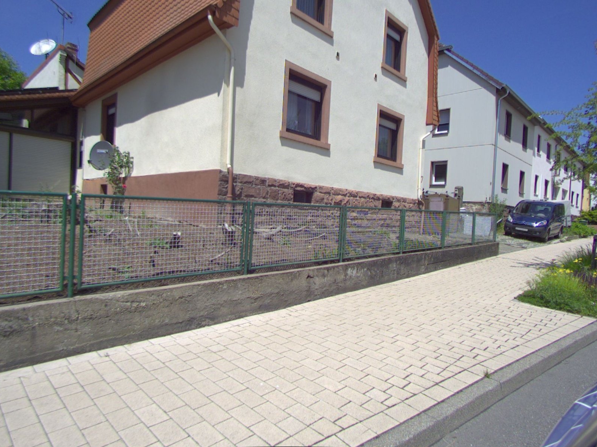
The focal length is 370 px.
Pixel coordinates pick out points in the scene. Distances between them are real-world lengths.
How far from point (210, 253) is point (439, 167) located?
62.8 ft

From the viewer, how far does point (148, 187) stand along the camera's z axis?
9446 millimetres

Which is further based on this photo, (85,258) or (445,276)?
(445,276)

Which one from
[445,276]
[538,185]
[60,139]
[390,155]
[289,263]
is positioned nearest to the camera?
[289,263]

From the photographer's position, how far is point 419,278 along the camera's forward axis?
24.8 feet

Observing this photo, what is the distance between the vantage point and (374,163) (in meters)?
11.3

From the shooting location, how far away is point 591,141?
30.3ft

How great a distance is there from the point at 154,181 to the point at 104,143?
14.6 ft

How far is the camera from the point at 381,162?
11.5 meters

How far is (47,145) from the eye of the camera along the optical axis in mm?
13522

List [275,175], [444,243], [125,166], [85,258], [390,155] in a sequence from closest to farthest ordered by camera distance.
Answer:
1. [85,258]
2. [275,175]
3. [444,243]
4. [125,166]
5. [390,155]

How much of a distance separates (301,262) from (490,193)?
16.8m

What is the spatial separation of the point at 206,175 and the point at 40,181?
31.4 ft

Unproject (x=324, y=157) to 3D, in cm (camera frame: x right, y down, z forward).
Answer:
(68, -166, 966)

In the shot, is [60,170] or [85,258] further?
[60,170]

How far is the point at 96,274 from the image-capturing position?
3.76 m

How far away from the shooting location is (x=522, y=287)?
23.5 ft

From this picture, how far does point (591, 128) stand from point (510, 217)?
11240 millimetres

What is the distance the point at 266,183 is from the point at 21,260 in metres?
5.10

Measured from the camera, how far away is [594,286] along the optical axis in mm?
6324

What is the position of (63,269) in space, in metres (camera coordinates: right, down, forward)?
(-2.38, 0.45, 3.69)

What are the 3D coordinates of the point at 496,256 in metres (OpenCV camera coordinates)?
(5.89, 0.95, 11.23)

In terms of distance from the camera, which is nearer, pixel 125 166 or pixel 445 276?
pixel 445 276
